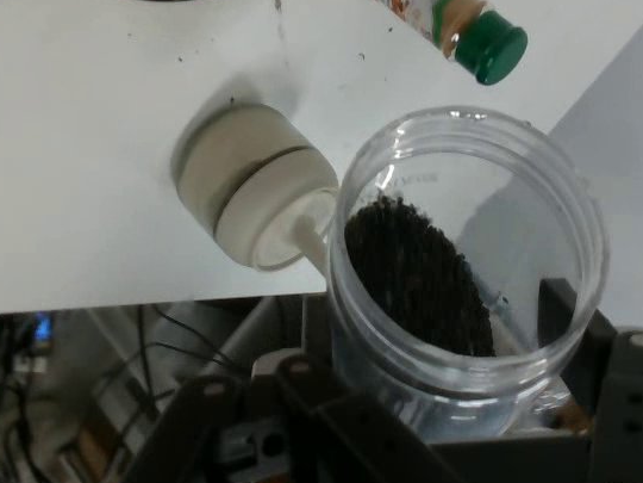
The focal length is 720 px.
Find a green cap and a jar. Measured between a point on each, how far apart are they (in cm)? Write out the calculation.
Green cap: pixel (492, 45), depth ≈ 38.9 cm
Jar: pixel (455, 19), depth ≈ 40.0 cm
Offset in the image plane ≈ 2.5 cm
Depth offset = 40.0 − 38.9 = 1.1 cm
Total distance = √(offset in the image plane² + depth offset²) = √(2.5² + 1.1²) = 2.7 cm
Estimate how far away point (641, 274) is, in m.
0.998
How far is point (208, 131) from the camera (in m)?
0.417
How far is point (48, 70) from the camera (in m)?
0.330
